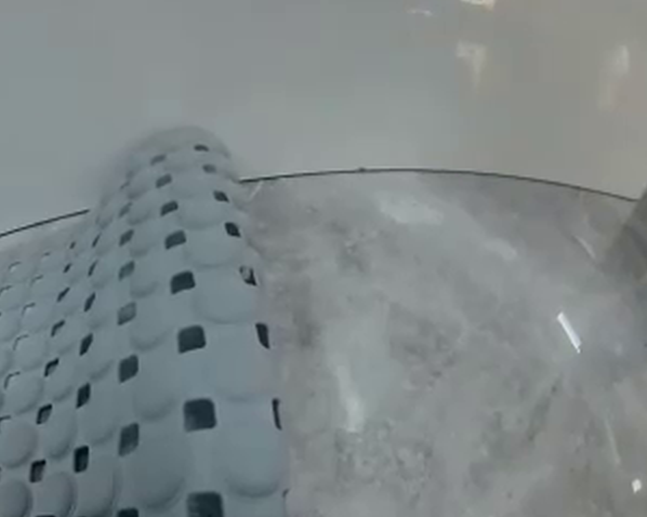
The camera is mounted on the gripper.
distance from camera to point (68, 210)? The depth is 0.209 metres.
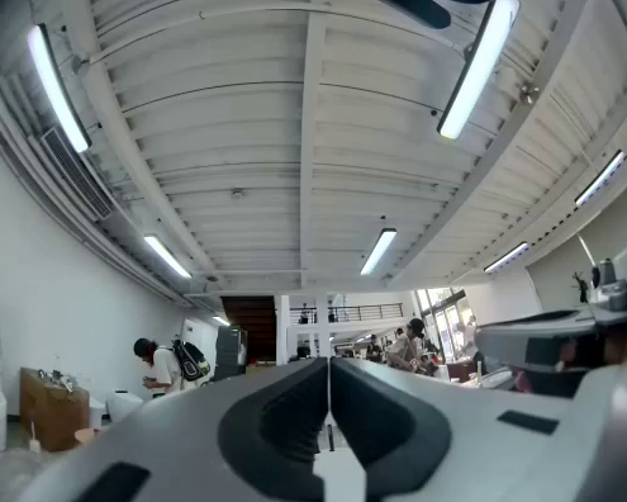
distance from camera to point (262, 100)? The depth is 1.242 metres.
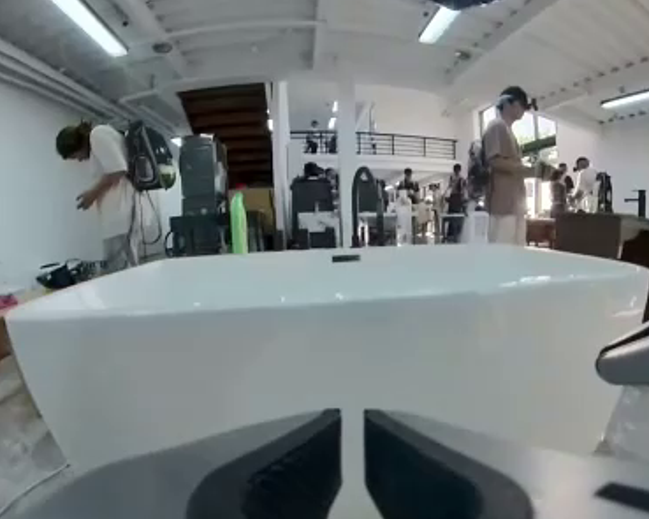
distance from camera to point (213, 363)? The depth is 0.321 metres.
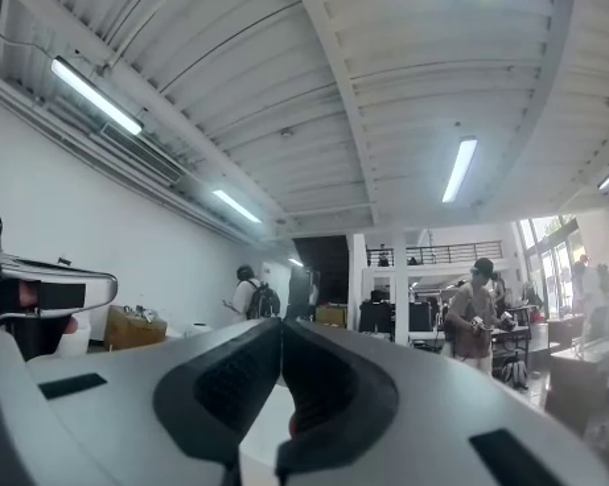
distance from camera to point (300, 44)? The depth is 1.035 metres.
